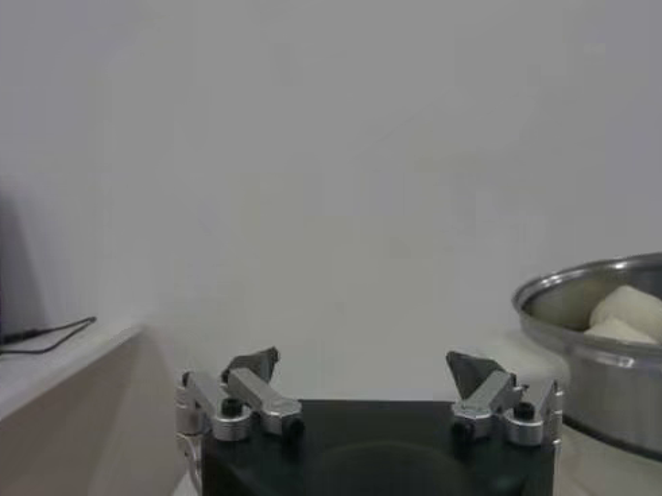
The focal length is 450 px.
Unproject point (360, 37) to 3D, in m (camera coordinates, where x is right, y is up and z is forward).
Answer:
(0.042, 0.299, 0.627)

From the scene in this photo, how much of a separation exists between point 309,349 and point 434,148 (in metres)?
0.35

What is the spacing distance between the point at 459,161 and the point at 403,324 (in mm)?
254

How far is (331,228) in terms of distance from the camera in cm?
66.0

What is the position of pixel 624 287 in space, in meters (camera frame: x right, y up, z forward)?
(0.299, -0.040, 0.435)

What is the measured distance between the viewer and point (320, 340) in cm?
68.1

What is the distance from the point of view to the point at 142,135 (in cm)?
66.8

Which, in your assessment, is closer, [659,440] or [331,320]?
[659,440]

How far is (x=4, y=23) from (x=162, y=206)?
1.156 feet

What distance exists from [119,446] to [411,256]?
56.1cm

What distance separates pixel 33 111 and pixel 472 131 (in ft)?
2.14

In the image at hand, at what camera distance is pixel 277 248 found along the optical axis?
0.67 metres

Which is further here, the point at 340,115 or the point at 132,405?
the point at 132,405

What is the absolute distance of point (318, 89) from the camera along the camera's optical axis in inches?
25.19

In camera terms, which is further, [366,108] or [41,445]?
[41,445]

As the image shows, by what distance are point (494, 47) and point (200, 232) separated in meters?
0.50

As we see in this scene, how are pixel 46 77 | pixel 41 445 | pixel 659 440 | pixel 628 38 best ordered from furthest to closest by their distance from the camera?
pixel 41 445, pixel 46 77, pixel 628 38, pixel 659 440

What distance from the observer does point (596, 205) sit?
2.046ft

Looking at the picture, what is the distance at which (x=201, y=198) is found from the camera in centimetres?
67.0

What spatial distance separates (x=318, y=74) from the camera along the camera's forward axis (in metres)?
0.64

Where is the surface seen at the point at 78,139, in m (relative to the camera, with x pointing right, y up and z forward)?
(-0.377, 0.162, 0.676)

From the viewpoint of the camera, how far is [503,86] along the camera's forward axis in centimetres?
61.7

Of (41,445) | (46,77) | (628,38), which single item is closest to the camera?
(628,38)
